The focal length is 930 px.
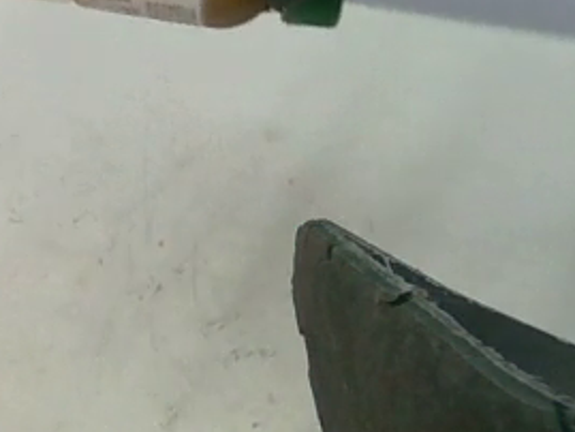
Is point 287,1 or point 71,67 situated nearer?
point 287,1

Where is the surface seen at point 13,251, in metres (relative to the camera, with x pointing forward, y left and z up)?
(0.678, 0.204, -0.028)

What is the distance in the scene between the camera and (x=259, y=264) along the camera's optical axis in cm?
65.3

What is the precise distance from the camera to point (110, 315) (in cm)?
63.0

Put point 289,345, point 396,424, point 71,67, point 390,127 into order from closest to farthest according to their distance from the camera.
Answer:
point 396,424 < point 289,345 < point 390,127 < point 71,67

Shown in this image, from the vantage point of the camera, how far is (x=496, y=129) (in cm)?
72.5

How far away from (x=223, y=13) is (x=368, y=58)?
0.50 metres

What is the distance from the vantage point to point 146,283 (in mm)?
648

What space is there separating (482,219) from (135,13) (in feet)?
1.31

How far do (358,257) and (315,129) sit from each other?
0.62m

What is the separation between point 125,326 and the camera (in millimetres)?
623

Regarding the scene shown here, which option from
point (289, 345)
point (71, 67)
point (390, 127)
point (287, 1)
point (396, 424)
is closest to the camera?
point (396, 424)

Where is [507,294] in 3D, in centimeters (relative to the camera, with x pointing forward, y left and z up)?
(62.2, -12.8, -4.6)

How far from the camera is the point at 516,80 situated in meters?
0.76

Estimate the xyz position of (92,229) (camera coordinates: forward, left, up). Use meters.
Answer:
(0.686, 0.145, -0.011)

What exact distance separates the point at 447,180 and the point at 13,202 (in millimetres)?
323

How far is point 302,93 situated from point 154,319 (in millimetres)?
246

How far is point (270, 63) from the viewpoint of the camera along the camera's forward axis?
0.81m

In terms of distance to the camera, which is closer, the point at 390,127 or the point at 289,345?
the point at 289,345

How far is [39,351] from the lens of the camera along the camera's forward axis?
612 millimetres

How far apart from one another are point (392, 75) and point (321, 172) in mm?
120

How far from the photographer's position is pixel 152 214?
0.69 metres

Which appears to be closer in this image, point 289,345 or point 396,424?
point 396,424
